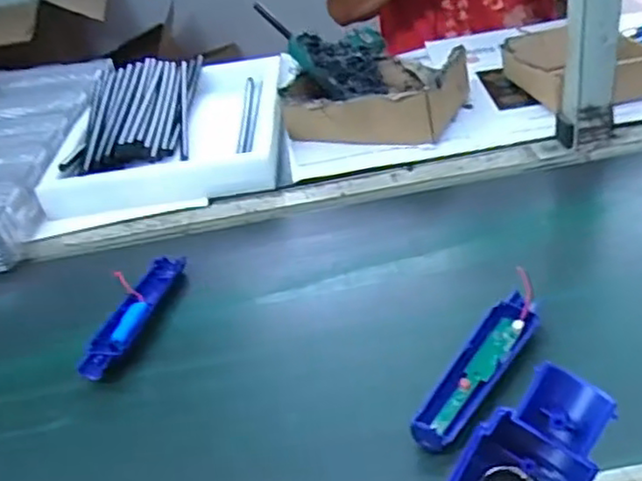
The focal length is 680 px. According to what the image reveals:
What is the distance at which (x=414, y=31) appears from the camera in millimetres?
1292

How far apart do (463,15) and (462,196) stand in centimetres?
54.8

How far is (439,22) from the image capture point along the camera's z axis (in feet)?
3.987

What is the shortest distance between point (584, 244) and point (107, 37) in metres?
1.999

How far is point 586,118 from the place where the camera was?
2.508ft

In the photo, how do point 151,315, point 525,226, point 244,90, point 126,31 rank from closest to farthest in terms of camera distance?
point 151,315 < point 525,226 < point 244,90 < point 126,31

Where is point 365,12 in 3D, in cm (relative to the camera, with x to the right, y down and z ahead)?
(7.9, -40.5, 120.6)

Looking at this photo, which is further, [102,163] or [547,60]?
[547,60]

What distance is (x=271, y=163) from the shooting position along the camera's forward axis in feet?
2.702

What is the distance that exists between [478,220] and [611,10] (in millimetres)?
256

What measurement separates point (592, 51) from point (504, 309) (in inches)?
12.91

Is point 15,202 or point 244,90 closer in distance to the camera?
point 15,202

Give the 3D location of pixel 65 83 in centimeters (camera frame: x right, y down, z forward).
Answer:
(-44.2, -27.2, 117.4)

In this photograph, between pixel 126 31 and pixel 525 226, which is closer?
pixel 525 226

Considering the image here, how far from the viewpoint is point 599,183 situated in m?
0.798

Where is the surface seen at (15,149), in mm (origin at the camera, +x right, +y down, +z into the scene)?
(-448, -134, 996)

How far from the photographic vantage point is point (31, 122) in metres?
1.062

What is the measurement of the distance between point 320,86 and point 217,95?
19.0cm

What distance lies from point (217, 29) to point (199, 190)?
178.2 centimetres

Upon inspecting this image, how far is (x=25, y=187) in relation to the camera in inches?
32.36

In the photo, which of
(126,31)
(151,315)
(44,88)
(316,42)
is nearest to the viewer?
(151,315)

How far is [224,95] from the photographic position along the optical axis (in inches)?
40.56

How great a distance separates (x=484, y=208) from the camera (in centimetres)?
78.6
